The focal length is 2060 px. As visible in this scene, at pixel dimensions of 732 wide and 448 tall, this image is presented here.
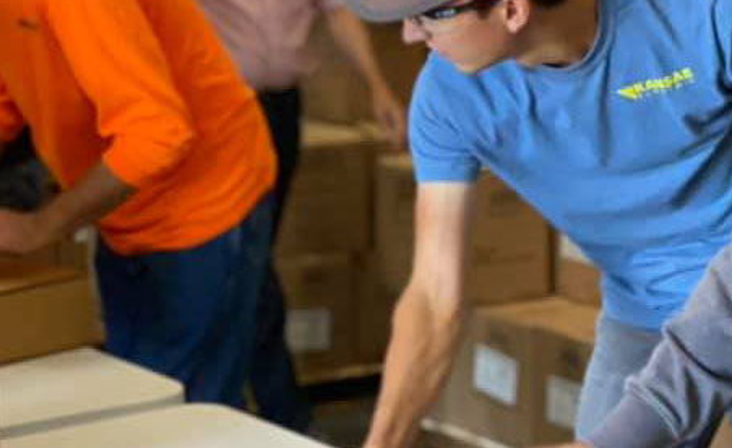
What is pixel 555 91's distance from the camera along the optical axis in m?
2.53

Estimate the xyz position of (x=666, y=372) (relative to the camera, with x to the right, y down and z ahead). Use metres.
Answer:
(0.29, 0.14, 2.00)

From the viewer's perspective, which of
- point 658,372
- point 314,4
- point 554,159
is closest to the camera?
point 658,372

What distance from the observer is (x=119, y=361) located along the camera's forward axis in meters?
3.16

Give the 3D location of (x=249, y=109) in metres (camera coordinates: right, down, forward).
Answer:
(-0.20, -0.19, 3.50)

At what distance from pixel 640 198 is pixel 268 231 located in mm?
1206

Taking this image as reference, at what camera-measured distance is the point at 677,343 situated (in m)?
2.02

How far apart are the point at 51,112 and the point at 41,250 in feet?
0.75

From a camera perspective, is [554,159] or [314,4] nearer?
[554,159]

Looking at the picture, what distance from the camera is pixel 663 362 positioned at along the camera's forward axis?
202 cm

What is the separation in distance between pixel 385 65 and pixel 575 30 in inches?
112

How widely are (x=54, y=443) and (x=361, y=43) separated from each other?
230 cm

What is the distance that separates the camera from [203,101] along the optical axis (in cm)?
341

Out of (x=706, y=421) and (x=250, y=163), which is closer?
(x=706, y=421)

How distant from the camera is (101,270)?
3.58 m

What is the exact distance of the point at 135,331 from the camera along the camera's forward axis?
3.56 meters

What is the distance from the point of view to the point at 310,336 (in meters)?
5.26

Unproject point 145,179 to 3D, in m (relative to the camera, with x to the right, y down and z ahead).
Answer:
(-0.34, -0.07, 3.14)

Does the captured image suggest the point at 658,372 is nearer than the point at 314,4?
Yes

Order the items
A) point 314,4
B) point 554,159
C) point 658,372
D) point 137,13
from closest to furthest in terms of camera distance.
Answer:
point 658,372
point 554,159
point 137,13
point 314,4

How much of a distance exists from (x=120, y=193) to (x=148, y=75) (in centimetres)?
19

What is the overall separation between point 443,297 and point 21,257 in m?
0.96

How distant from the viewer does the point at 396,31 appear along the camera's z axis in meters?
5.31
